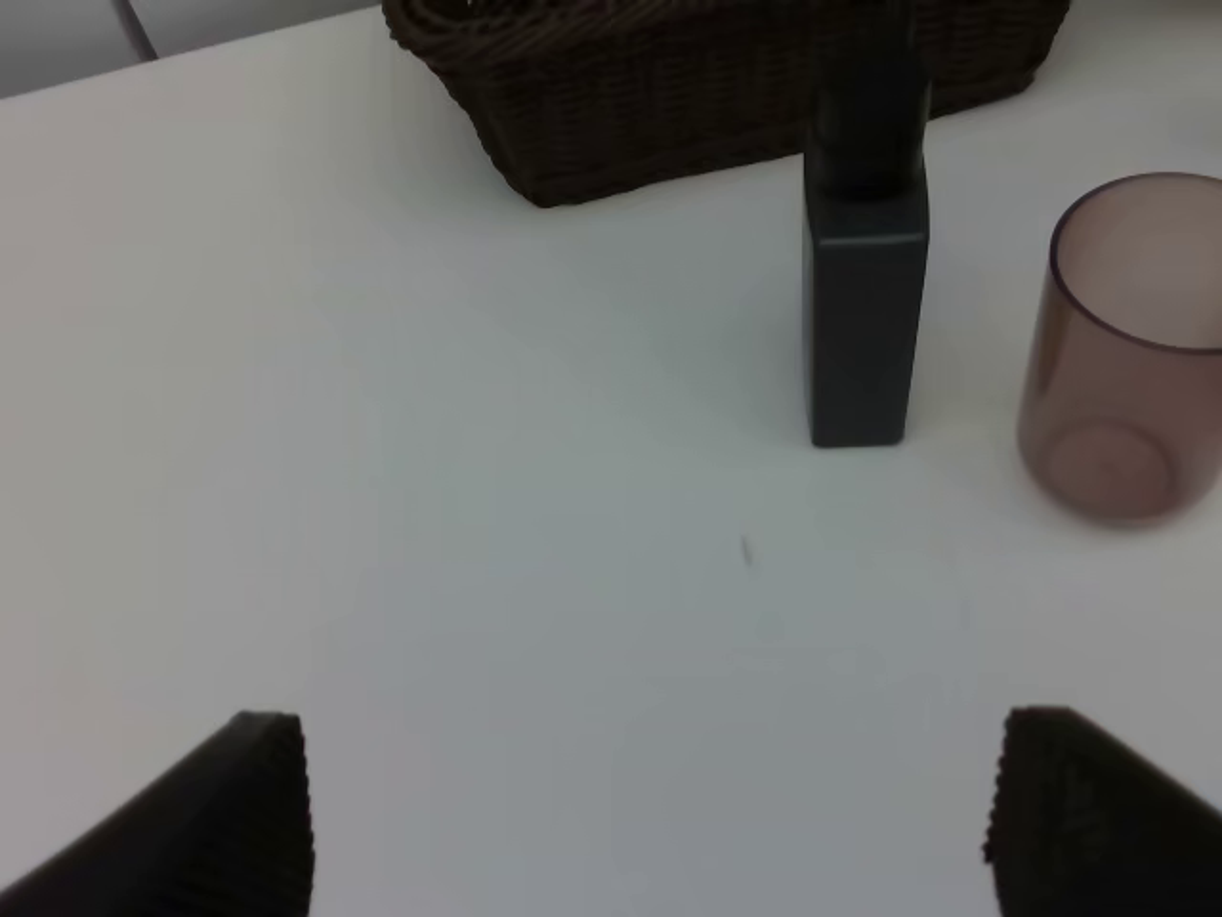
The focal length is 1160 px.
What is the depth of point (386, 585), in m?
0.413
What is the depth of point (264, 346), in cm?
48.5
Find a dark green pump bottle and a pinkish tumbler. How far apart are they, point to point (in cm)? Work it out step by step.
Dark green pump bottle: pixel (869, 287), depth ≈ 35.6 cm
Pinkish tumbler: pixel (1127, 354), depth ≈ 31.6 cm
Difference in the image plane ≈ 6.5 cm
Depth difference = 35.6 - 31.6 = 4.0 cm
Distance = √(difference in the image plane² + depth difference²) = √(6.5² + 4.0²) = 7.6 cm
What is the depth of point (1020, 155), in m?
0.503
